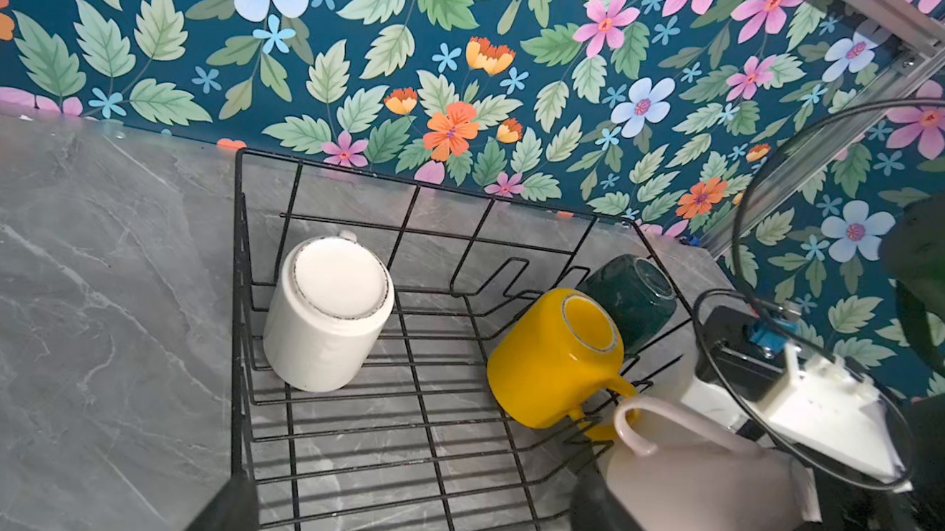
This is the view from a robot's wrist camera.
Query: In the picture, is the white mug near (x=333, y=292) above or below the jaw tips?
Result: Above.
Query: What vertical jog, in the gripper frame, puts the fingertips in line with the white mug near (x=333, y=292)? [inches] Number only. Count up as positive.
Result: -4.0
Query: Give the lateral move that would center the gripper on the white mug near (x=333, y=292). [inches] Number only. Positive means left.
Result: +2.5
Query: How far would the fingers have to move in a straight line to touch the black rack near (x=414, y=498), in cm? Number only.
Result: 30.3
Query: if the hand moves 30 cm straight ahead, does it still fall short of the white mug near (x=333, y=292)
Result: No.
